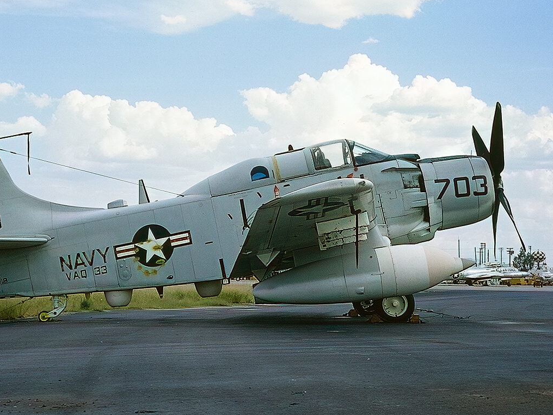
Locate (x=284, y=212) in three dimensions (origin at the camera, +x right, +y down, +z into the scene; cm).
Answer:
(17, 10, 1365)

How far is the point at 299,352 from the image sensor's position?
32.4ft

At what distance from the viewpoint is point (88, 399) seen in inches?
246

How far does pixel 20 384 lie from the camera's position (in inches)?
280

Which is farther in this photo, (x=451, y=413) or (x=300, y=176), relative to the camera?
(x=300, y=176)

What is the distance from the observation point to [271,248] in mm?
15476

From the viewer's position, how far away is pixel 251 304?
111ft

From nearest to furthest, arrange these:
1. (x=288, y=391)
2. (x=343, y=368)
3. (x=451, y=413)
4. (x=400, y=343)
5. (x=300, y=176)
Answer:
1. (x=451, y=413)
2. (x=288, y=391)
3. (x=343, y=368)
4. (x=400, y=343)
5. (x=300, y=176)

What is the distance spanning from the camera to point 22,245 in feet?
52.3

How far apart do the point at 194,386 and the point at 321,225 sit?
814 cm

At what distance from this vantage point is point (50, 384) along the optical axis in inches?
280

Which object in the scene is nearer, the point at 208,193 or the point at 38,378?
the point at 38,378

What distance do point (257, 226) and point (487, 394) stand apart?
317 inches

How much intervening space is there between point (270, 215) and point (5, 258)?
7.21 metres

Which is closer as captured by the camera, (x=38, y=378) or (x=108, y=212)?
(x=38, y=378)

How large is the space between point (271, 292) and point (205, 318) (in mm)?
5081

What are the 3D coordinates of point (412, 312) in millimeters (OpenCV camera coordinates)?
(3105, 2422, 15610)

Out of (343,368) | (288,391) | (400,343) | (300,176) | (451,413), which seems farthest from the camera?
(300,176)

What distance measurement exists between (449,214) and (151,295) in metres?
25.0

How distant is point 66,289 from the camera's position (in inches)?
637

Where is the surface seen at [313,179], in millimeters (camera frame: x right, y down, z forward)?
(845, -650, 15594)

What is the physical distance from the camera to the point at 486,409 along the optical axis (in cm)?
568

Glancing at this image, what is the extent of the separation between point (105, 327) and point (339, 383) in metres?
9.90
